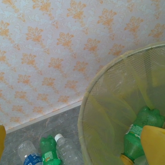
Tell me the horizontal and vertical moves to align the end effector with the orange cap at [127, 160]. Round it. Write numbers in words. right twelve centimetres, down twenty-two centimetres
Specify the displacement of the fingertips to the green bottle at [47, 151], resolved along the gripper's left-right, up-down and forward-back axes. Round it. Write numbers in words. left nine centimetres, down thirty-five centimetres, forward twenty-four centimetres
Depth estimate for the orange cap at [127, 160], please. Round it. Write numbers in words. thirty centimetres
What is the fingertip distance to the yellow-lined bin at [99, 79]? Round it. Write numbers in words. eighteen centimetres
